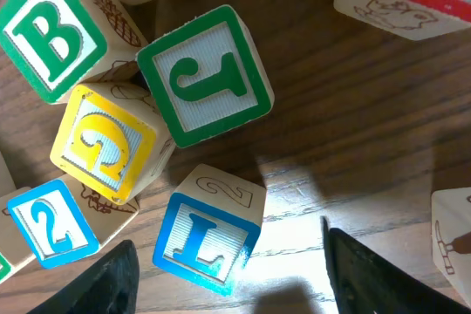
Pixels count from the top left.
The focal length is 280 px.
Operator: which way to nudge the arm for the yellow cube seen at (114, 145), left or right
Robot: left
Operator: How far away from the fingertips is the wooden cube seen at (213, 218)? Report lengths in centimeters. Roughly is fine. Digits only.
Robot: 2
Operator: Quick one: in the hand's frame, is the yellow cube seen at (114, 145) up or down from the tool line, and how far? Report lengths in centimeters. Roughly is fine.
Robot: up: 4
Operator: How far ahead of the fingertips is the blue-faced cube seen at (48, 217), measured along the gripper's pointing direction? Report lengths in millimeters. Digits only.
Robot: 10
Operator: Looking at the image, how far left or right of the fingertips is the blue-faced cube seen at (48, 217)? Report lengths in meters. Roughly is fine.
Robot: left: 0.06
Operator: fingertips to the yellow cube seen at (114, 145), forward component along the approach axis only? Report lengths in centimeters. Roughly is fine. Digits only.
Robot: 1
